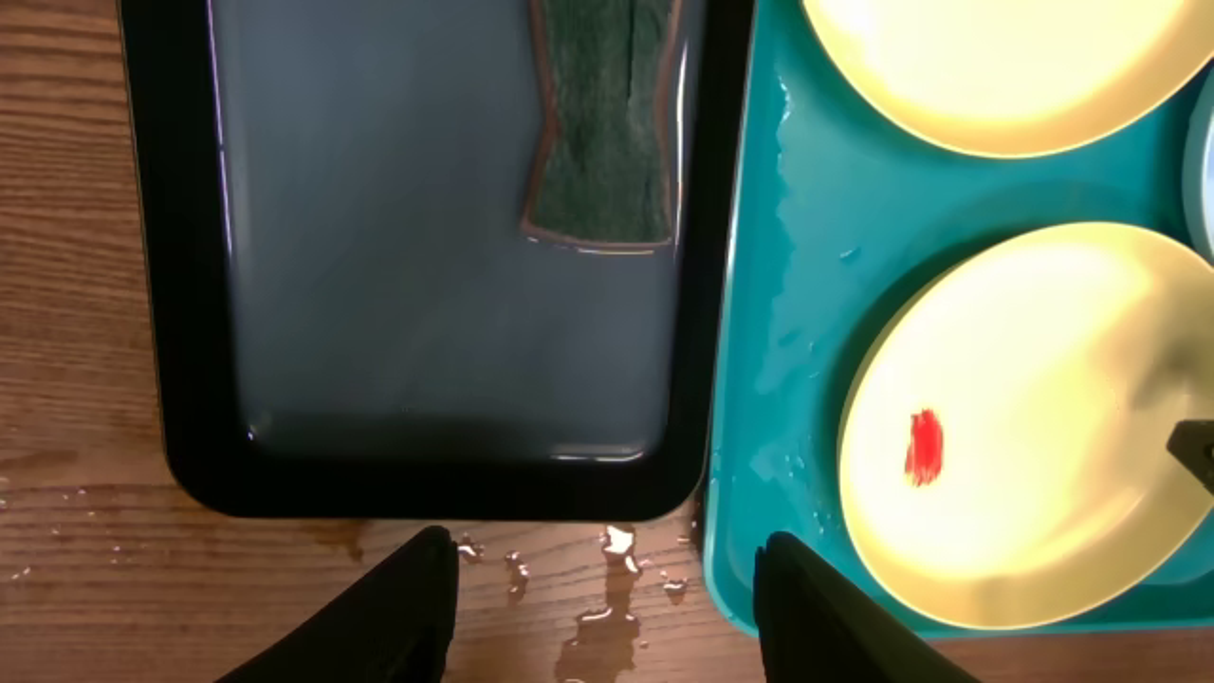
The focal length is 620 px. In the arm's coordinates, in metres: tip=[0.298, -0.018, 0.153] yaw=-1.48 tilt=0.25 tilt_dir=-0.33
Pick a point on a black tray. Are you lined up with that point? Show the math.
Black tray: at (365, 463)
Where the gripper would land: (566, 338)
Offset right in the picture ≈ -0.082 m
Offset up in the picture ≈ -0.052 m
Picture right, in the arm's axes = (cos(yaw), sin(yaw)) = (cos(-1.48), sin(-1.48)) = (0.091, -0.996)
Picture up, in the arm's axes = (-sin(yaw), cos(yaw)) = (0.996, 0.091)
Move = offset right · picture right + offset up · picture up = -0.082 · (0.091, -0.996) + (-0.052) · (0.996, 0.091) = (-0.059, 0.077) m
New position = tip + move = (0.298, -0.018) + (-0.059, 0.077) = (0.239, 0.059) m
Distance to move = √((-0.059)² + 0.077²) = 0.097 m
Lined up (within 0.02 m)? 0.097 ≥ 0.02, so no
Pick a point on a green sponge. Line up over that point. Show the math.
Green sponge: at (600, 202)
Where the gripper would land: (566, 338)
Offset right in the picture ≈ 0.011 m
Offset up in the picture ≈ 0.053 m
Picture right, in the arm's axes = (cos(yaw), sin(yaw)) = (cos(-1.48), sin(-1.48)) = (0.091, -0.996)
Picture up, in the arm's axes = (-sin(yaw), cos(yaw)) = (0.996, 0.091)
Move = offset right · picture right + offset up · picture up = 0.011 · (0.091, -0.996) + 0.053 · (0.996, 0.091) = (0.054, -0.006) m
New position = tip + move = (0.298, -0.018) + (0.054, -0.006) = (0.352, -0.024) m
Distance to move = √(0.054² + (-0.006)²) = 0.054 m
Lined up before the move (within 0.02 m)? 0.054 ≥ 0.02, so no
